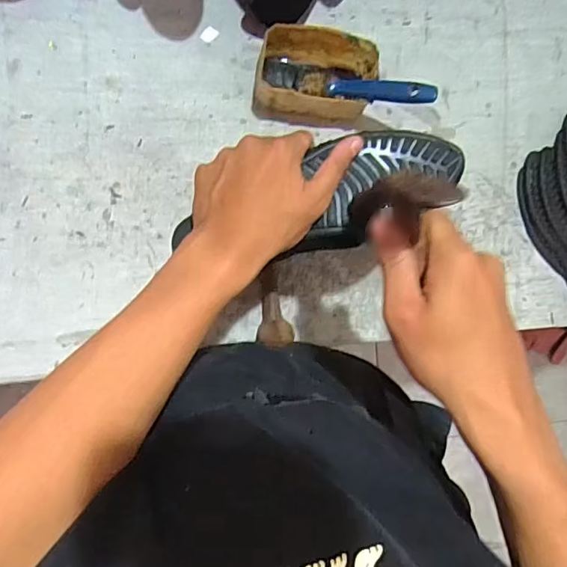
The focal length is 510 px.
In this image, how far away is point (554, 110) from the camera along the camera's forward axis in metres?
0.623

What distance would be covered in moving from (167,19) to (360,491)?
0.519 metres

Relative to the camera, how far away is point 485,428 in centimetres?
28.2

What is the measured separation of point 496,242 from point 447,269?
37.0 cm

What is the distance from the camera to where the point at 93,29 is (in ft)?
1.792

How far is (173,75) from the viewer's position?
0.562 metres

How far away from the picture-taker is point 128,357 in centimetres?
30.6

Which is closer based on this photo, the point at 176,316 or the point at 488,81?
the point at 176,316

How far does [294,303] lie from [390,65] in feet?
1.000

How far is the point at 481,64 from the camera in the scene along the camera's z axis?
0.611 m

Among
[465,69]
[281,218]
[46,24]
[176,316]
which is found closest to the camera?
[176,316]

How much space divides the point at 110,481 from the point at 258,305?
31.4 cm

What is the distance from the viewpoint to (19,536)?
0.816 feet

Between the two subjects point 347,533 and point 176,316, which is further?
point 176,316

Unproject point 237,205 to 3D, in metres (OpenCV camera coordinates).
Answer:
(-0.034, -0.057, 0.368)

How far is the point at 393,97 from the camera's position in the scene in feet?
1.699

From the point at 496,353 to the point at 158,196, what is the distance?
15.96 inches

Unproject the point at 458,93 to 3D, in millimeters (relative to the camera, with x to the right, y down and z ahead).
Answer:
(212, -229, 611)

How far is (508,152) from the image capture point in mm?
618

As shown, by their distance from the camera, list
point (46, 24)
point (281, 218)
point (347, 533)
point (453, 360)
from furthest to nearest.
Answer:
point (46, 24) > point (281, 218) > point (453, 360) > point (347, 533)

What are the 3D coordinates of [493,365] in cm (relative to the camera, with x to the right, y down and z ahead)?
(11.9, 4.6, 28.6)

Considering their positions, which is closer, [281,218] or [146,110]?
[281,218]

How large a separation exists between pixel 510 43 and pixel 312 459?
1.862 ft
